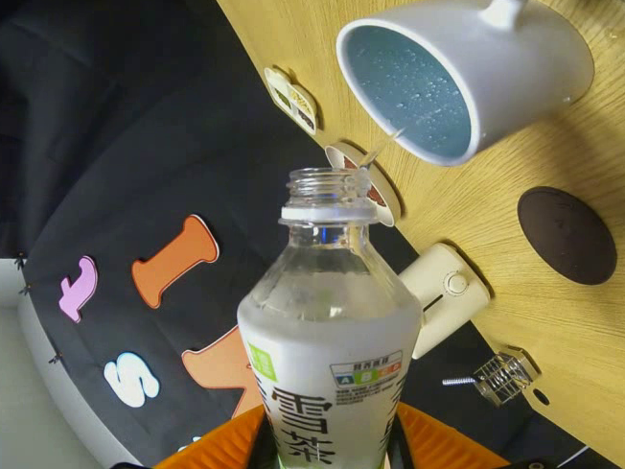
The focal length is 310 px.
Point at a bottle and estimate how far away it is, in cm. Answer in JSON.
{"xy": [329, 370], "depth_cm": 8.5}
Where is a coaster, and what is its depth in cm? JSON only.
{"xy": [566, 235], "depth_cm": 20.0}
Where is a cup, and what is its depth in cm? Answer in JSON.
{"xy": [468, 72], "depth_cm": 7.4}
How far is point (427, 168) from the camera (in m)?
0.339
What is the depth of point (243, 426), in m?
0.116
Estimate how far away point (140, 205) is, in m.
0.813
